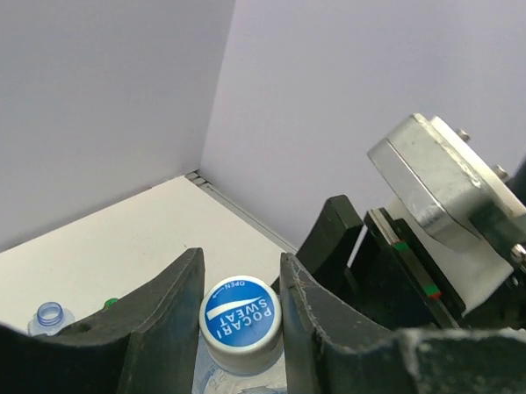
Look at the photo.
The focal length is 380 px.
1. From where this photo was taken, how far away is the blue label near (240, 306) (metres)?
0.127 metres
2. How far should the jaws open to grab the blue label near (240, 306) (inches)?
0.9 inches
